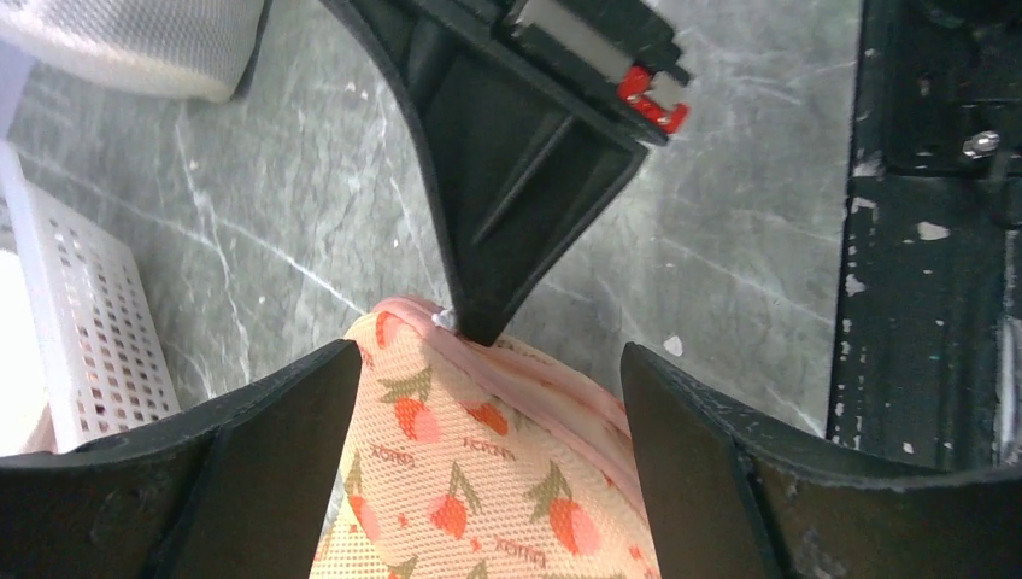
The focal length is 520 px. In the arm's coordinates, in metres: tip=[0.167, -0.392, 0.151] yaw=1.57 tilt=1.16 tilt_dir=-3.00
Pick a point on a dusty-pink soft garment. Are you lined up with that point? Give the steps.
Dusty-pink soft garment: pixel (491, 477)
Spot straight below the gripper: (511, 362)
Offset right in the image ≈ -0.010 m
Offset up in the image ≈ -0.036 m
Image right, in the arm's axes = (cos(yaw), sin(yaw)) = (cos(1.57), sin(1.57)) = (0.001, 1.000)
Image up, in the arm's axes = (-sin(yaw), cos(yaw)) = (-1.000, 0.001)
Move = offset right × image right + offset up × image up = -0.010 × (0.001, 1.000) + (-0.036) × (-1.000, 0.001) = (0.036, -0.010) m
New position = tip + move = (0.167, -0.392) + (0.036, -0.010) = (0.203, -0.402) m
Length of the move = √(0.036² + (-0.010)²) = 0.037 m
Lined up (within 0.02 m)? 0.037 ≥ 0.02, so no
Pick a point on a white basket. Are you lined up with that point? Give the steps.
White basket: pixel (107, 379)
Spot straight below the gripper: (511, 362)
Offset right in the image ≈ -0.265 m
Offset up in the image ≈ 0.004 m
Image right, in the arm's axes = (cos(yaw), sin(yaw)) = (cos(1.57), sin(1.57)) = (0.001, 1.000)
Image up, in the arm's axes = (-sin(yaw), cos(yaw)) = (-1.000, 0.001)
Move = offset right × image right + offset up × image up = -0.265 × (0.001, 1.000) + 0.004 × (-1.000, 0.001) = (-0.004, -0.265) m
New position = tip + move = (0.167, -0.392) + (-0.004, -0.265) = (0.163, -0.657) m
Length of the move = √((-0.004)² + (-0.265)²) = 0.265 m
Lined up (within 0.02 m)? 0.265 ≥ 0.02, so no
